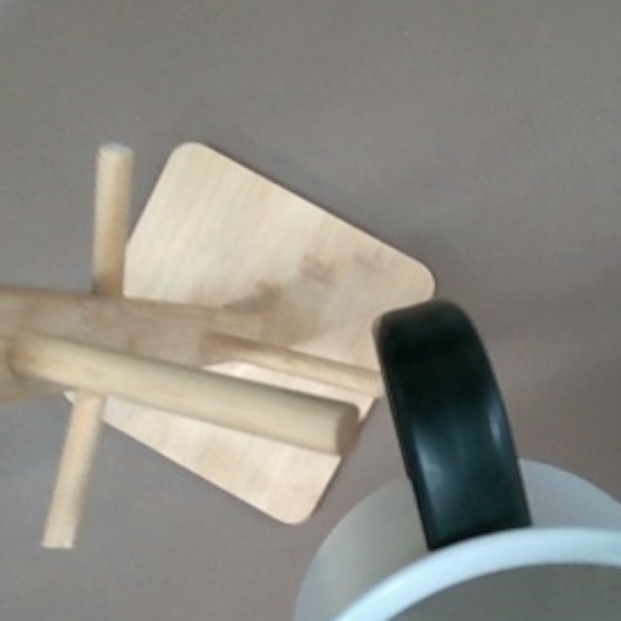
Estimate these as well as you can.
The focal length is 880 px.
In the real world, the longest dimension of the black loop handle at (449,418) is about 1.4 inches.
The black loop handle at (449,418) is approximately 0.6 inches in width.
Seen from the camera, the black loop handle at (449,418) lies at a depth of 4.9 inches.
